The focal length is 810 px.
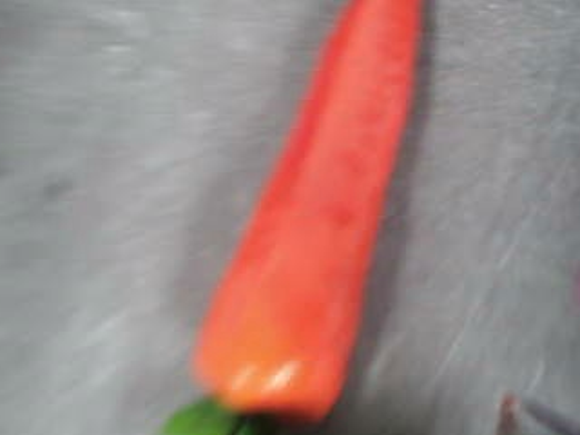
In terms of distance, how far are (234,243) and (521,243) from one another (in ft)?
0.259

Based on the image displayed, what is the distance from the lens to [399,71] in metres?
0.231

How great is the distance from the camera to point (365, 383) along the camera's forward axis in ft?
0.732

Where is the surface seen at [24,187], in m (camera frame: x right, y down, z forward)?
(-0.082, -0.009, 0.249)

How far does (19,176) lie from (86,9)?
59 mm

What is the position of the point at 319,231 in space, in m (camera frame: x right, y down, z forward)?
(0.007, 0.003, 0.205)

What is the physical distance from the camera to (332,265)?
0.202 m

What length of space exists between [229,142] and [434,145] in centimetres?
6.0

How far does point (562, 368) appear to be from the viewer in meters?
0.219

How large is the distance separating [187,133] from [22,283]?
6.8cm

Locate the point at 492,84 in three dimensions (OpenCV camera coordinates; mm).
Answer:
(57, -38, 243)

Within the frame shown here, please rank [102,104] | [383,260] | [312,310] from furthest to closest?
[102,104]
[383,260]
[312,310]

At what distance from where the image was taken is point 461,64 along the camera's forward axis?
245mm

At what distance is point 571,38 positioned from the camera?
24.4 cm

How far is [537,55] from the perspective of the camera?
0.243 meters

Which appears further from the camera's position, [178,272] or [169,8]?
[169,8]

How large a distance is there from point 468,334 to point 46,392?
0.395 feet

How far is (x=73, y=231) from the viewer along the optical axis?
244 mm

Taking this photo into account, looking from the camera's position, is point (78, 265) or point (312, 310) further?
point (78, 265)

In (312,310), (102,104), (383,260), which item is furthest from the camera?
(102,104)

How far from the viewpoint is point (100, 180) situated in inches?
9.73

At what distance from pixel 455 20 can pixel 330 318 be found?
10.4 cm

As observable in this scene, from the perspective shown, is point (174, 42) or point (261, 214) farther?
point (174, 42)
